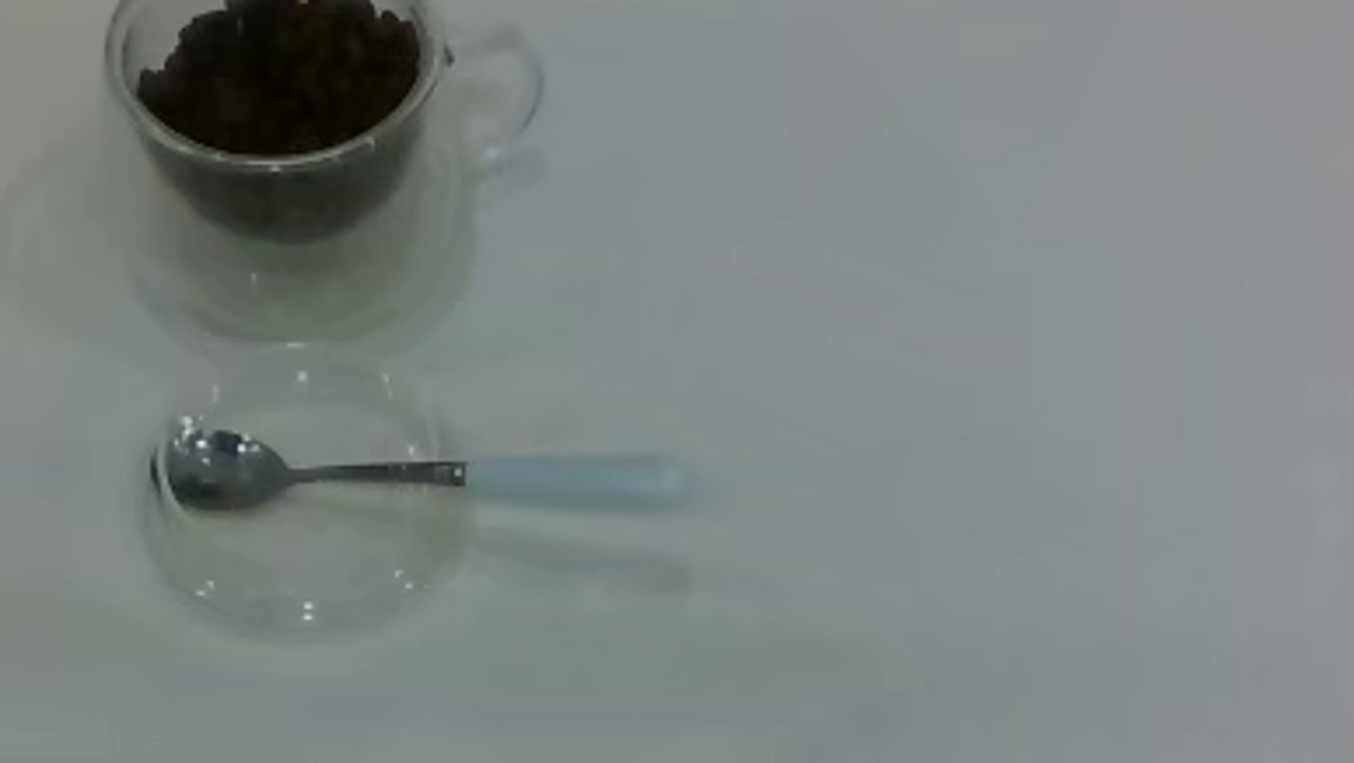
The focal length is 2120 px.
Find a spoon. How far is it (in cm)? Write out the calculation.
Pixel: (218, 470)
Opposite edges: (155, 460), (660, 504)
Apparent span = √((660 - 155)² + (504 - 460)²) = 507 px
Actual span ≈ 13.6 cm
Distance from the camera = focal length · actual span / apparent span = 2120 · 13.6 / 507 = 56.9 cm
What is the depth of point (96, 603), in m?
0.556
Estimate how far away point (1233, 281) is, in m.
0.615
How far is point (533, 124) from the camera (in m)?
0.649
